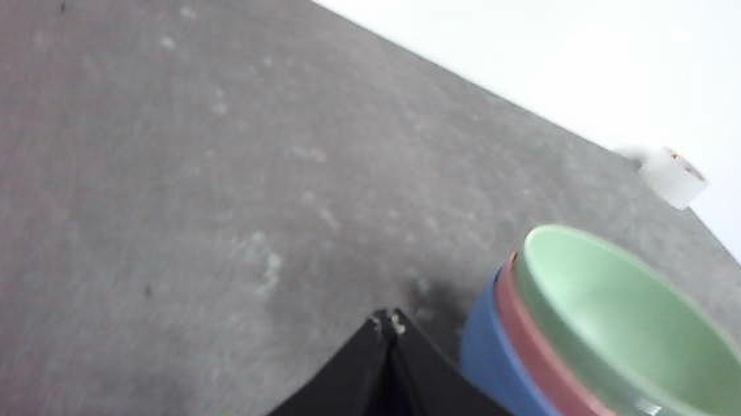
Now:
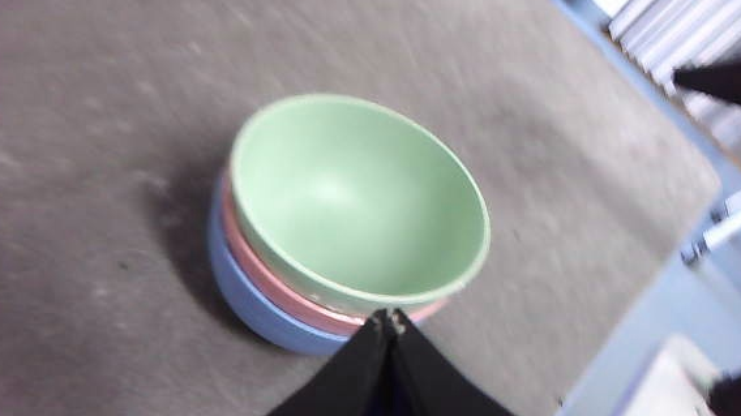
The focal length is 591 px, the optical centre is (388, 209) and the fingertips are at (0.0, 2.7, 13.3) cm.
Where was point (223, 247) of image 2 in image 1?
[492, 314]
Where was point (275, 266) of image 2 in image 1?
[548, 331]
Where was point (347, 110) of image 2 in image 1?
[610, 256]
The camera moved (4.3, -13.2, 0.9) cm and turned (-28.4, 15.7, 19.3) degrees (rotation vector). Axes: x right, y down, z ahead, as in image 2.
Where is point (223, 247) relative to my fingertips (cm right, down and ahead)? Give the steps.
Same point in image 1: (492, 314)
Lens distortion: small
Without the rotation = (492, 314) rotated by (28.4, -15.7, -19.3) degrees = (308, 4)
Shift in y = 4 - 247 = -243 px
Pixels from centre = 4 - 209 = -205 px
Depth = (focal length * move down - pixels from centre * move ahead) / shift = (591 * (-13.2) - (-205) * 0.9) / (-243) = (-7801.2 - (-184.5)) / (-243) = -7616.7 / (-243) = 31.3 cm
Right of the camera = (x - centre x) * depth / focal length = (223 - 388) * 31.3 / 591 = -8.7 cm
Down from the camera = (y - centre y) * depth / focal length = (247 - 209) * 31.3 / 591 = 2.0 cm
Offset = (right, down, depth) - fingertips = (-8.7, 2.0, 31.3) - (0.0, 2.7, 13.3) = (-8.7, -0.7, 18.0) cm
Is that point where the fingertips would close? no
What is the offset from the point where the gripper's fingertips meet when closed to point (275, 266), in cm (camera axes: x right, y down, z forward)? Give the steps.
Same point in image 1: (548, 331)
Lens distortion: small
Without the rotation = (548, 331) rotated by (28.4, -15.7, -19.3) degrees = (366, 3)
Shift in y = 3 - 266 = -263 px
Pixels from centre = 3 - 209 = -206 px
Depth = (focal length * move down - pixels from centre * move ahead) / shift = (591 * (-13.2) - (-206) * 0.9) / (-263) = (-7801.2 - (-185.4)) / (-263) = -7615.8 / (-263) = 29.0 cm
Right of the camera = (x - centre x) * depth / focal length = (275 - 388) * 29.0 / 591 = -5.5 cm
Down from the camera = (y - centre y) * depth / focal length = (266 - 209) * 29.0 / 591 = 2.8 cm
Offset = (right, down, depth) - fingertips = (-5.5, 2.8, 29.0) - (0.0, 2.7, 13.3) = (-5.5, 0.1, 15.7) cm
Is that point where the fingertips would close? no
